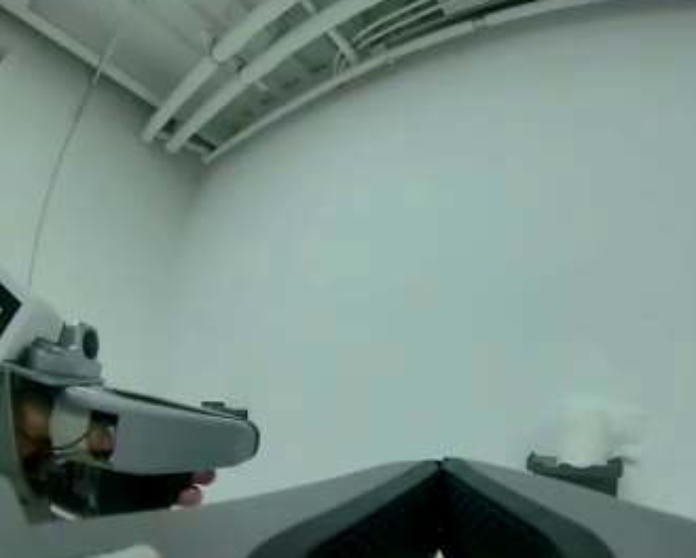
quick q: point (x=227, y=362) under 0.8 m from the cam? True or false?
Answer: false
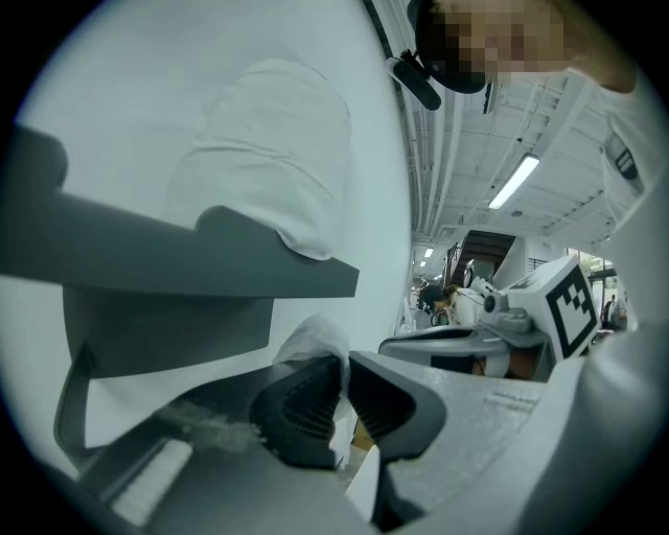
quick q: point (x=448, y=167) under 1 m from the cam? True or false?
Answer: false
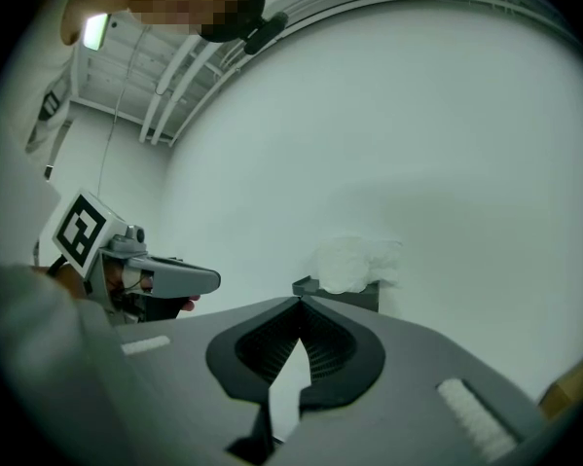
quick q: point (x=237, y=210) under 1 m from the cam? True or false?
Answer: true
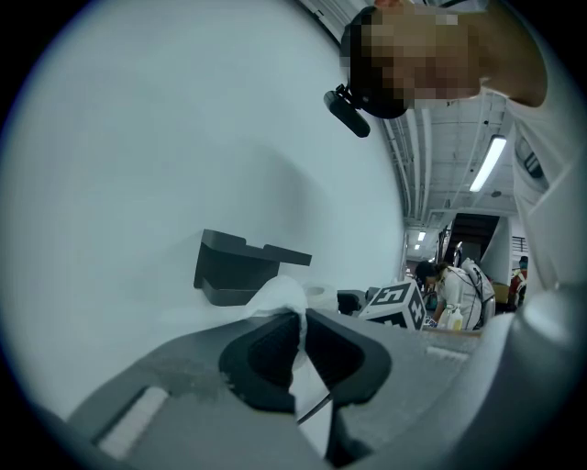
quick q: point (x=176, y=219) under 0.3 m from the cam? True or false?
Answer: true
